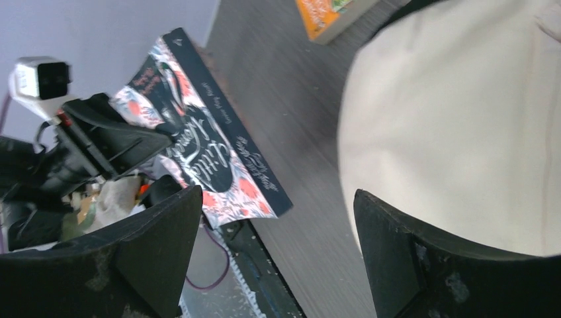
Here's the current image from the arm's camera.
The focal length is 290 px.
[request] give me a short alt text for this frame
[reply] Wrist camera view of a grey surface with a white fabric-like item, a floral-patterned item and part of an orange box.
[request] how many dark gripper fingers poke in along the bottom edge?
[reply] There are two.
[request] how much further does the gripper need to advance to be level with the spot at 463,112
Report lengths in centimetres. Round it.
[reply] approximately 10 centimeters
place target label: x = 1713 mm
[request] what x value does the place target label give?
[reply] The label gives x as 1713 mm.
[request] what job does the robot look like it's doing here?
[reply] handling or packing items on a table
